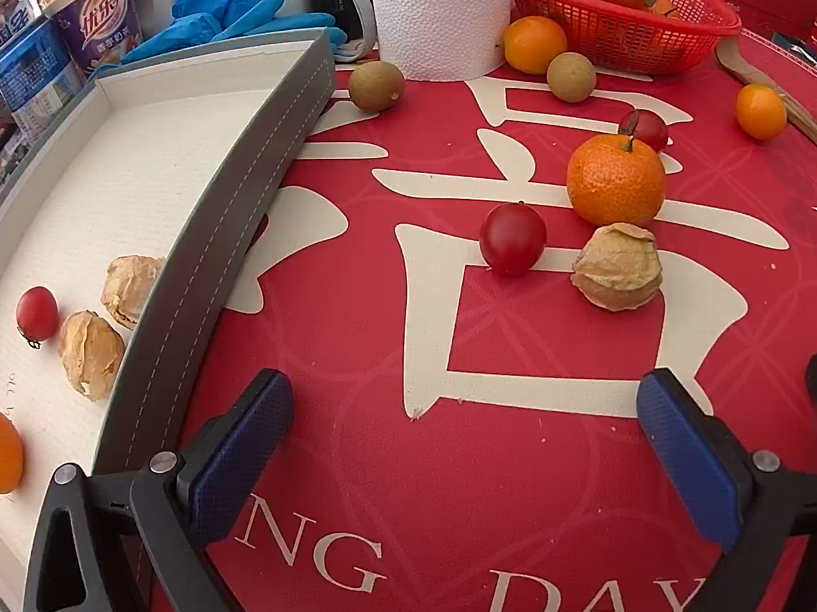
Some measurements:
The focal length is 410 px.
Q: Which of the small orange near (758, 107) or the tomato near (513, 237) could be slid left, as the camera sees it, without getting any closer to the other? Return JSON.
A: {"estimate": "the tomato"}
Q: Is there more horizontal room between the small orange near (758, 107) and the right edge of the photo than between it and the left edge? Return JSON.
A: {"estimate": "no"}
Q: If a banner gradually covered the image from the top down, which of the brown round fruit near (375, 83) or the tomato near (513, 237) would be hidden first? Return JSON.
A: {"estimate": "the brown round fruit"}
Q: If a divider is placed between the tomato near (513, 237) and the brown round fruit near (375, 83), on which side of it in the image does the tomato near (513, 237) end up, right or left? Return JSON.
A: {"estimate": "right"}
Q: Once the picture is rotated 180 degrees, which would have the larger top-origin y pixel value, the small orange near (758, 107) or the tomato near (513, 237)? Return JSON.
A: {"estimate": "the small orange"}
